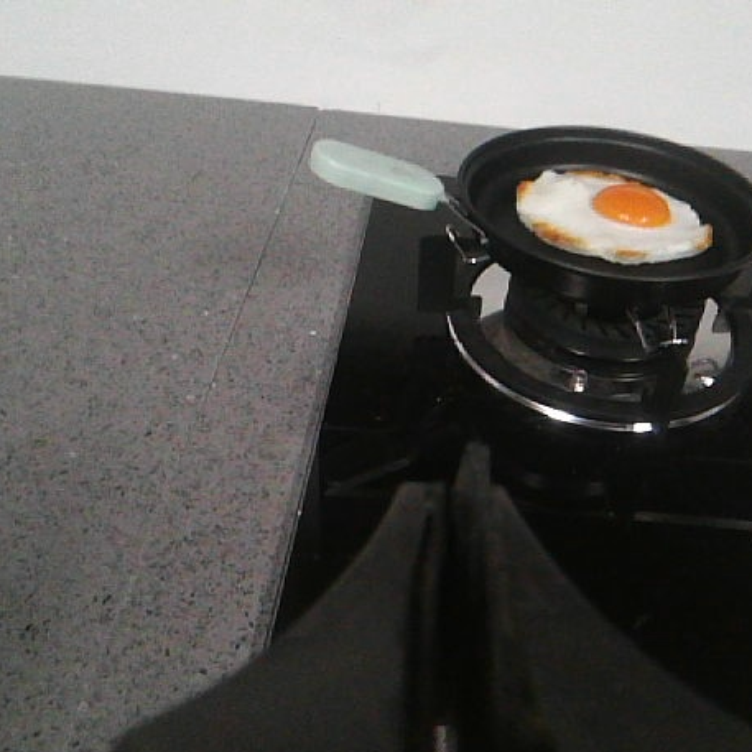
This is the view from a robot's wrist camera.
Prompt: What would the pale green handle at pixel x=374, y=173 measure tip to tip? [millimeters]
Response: Around 65 mm, longest side.

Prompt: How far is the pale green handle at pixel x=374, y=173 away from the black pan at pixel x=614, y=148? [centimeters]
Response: My estimate is 17.8 cm.

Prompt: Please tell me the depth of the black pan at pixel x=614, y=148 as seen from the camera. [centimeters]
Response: 48.0 cm or so.

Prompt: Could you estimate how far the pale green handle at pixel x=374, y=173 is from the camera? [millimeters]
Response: Around 366 mm.

